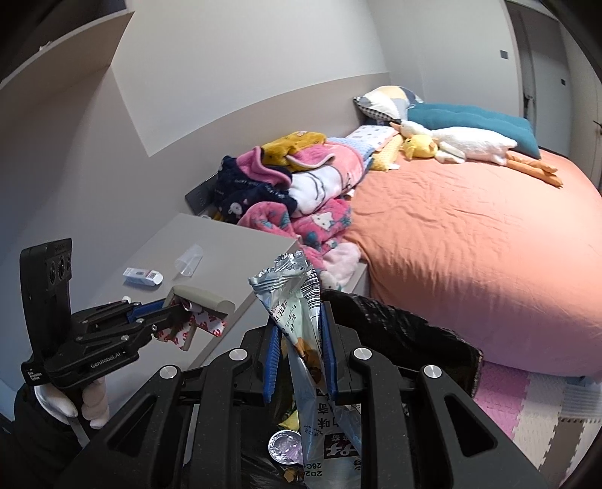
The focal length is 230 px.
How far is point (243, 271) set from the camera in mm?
381

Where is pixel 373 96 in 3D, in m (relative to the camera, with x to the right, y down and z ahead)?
(0.532, -1.164, 1.365)

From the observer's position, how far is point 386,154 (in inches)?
44.27

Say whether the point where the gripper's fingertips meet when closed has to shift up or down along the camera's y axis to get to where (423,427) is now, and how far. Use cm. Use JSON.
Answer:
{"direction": "down", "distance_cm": 1.8}

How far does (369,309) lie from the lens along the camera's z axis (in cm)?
37.8

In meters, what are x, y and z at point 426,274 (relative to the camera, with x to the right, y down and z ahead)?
(0.382, 0.065, 0.636)

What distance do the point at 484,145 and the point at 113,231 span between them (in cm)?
168.3

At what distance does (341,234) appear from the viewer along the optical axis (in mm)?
780

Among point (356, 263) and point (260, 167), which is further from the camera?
point (356, 263)

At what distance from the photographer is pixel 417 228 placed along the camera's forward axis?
73.5 cm

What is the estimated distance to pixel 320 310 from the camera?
0.110 meters

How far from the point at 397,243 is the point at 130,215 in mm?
845

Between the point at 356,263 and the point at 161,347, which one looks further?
the point at 356,263

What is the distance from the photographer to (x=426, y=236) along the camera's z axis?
27.49 inches

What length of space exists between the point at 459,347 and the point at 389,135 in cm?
134.8

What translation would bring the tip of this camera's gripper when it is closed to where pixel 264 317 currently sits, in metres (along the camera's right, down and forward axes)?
(-0.064, 0.072, 0.249)

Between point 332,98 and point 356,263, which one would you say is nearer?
point 356,263

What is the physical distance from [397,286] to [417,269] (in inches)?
3.58

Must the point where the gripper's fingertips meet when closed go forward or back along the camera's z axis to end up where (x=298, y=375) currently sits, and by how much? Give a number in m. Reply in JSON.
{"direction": "back", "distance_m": 0.031}

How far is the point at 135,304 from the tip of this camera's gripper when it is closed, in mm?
171

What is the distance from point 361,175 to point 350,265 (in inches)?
18.90

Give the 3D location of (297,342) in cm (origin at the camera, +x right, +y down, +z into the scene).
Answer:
(-0.2, 4.1, 10.1)

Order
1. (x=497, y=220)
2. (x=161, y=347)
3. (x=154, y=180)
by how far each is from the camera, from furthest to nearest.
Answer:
1. (x=497, y=220)
2. (x=154, y=180)
3. (x=161, y=347)

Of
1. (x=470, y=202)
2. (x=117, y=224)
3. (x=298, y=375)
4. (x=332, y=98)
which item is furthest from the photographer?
(x=332, y=98)

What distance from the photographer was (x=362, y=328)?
39.3 cm

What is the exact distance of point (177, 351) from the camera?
290 mm

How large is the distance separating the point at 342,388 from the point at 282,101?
44.04 inches
